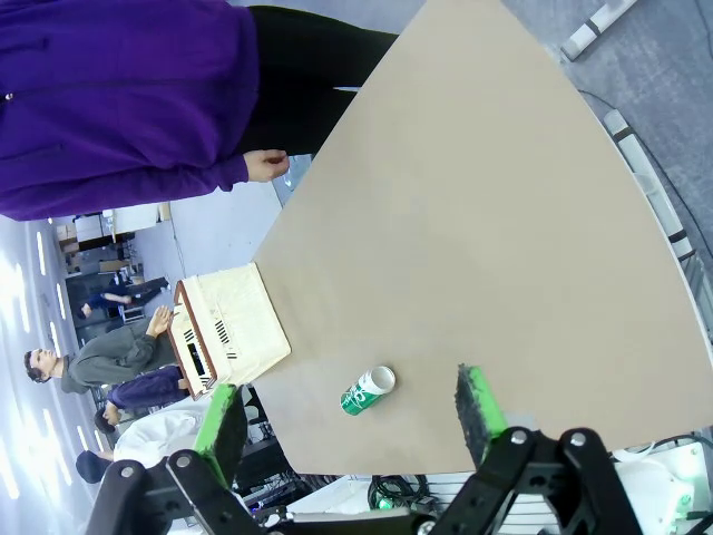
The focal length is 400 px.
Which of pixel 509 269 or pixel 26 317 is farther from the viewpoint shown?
pixel 26 317

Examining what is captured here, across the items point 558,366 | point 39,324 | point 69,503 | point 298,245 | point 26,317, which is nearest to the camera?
point 558,366

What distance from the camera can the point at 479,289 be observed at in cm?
49.6

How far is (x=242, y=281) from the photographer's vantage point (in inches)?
38.12

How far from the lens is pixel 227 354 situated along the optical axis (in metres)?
0.871

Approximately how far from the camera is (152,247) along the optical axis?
5.748 metres

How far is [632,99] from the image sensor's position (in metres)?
0.864

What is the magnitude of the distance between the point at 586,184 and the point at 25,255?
666.3 centimetres

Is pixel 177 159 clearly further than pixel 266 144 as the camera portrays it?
No

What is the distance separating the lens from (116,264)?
19.518ft

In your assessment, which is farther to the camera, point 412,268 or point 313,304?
point 313,304

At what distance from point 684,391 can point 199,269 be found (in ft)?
13.590

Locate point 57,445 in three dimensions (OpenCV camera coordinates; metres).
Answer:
(-3.615, 2.044, 3.529)

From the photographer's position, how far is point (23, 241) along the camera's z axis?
4.590 m

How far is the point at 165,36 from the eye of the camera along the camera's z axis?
527 millimetres

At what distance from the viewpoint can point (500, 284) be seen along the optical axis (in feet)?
1.539

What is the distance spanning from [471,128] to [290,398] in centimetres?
84.6

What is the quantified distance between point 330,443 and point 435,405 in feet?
1.380

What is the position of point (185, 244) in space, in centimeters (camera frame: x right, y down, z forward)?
(-196.6, -35.6, 429.3)

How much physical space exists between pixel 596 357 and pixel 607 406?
0.205 feet

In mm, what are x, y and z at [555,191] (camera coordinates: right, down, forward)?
(212, -90, 386)

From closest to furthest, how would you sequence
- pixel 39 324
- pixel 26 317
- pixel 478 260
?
1. pixel 478 260
2. pixel 26 317
3. pixel 39 324

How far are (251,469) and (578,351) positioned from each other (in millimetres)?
3216
